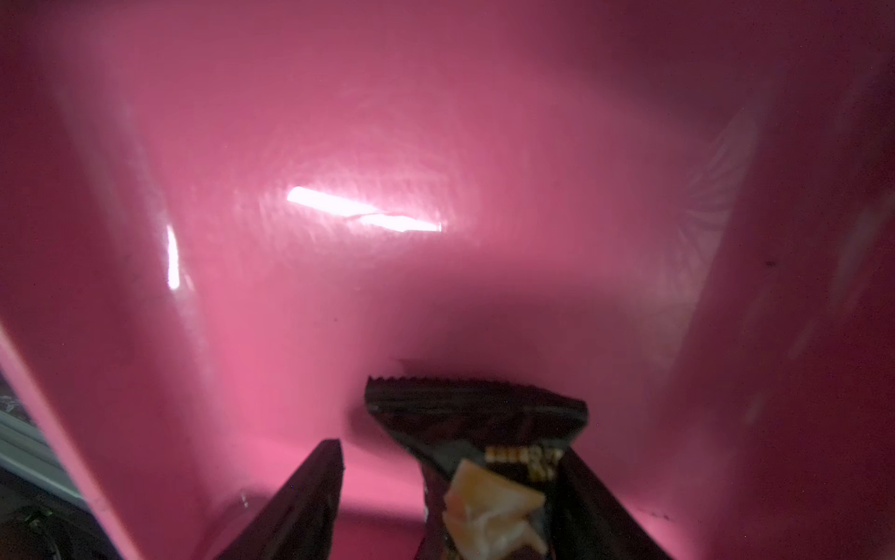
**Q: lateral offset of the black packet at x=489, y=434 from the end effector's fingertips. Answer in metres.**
right by 0.011 metres

